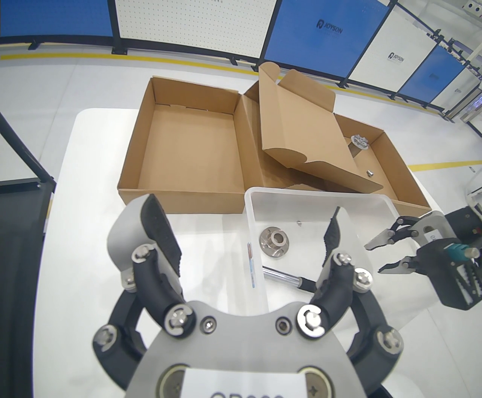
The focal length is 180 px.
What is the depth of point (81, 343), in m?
0.206
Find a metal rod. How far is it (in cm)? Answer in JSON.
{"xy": [276, 275], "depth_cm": 29.7}
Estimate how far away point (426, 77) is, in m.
2.579
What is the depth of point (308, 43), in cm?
187.1
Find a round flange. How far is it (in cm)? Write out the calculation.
Position in the image: (273, 239)
Opposite edges: (267, 228), (281, 256)
Size in pixels = √((281 − 267)² + (256 − 228)²) = 31 px
Actual size ≈ 5.6 cm
Depth = focal length × actual size / size in pixels = 180 × 5.6 / 31 = 32.5 cm
